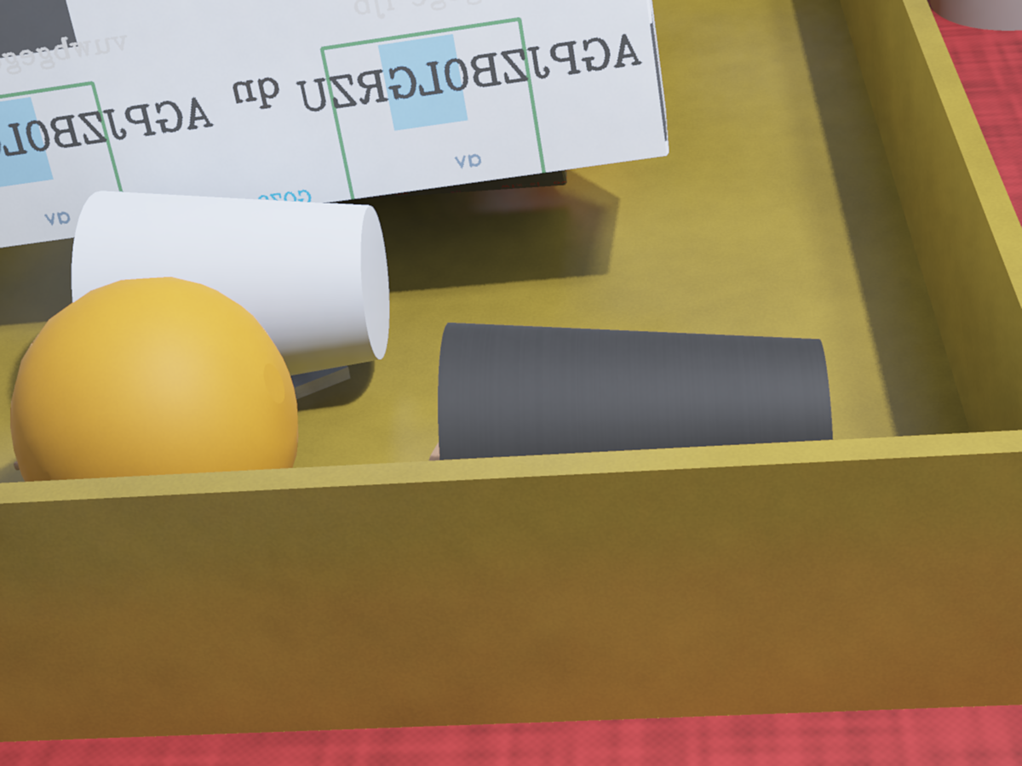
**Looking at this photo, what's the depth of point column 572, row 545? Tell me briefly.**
Maybe 37.8 cm.

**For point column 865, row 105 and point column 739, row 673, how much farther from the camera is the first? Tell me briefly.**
27.0 cm.

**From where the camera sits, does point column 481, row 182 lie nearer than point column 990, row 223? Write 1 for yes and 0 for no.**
0

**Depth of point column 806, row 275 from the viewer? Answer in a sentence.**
It's about 56.4 cm away.

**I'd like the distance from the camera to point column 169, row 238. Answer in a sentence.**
The depth is 49.7 cm.

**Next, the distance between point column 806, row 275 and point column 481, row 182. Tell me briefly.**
Somewhere around 12.9 cm.

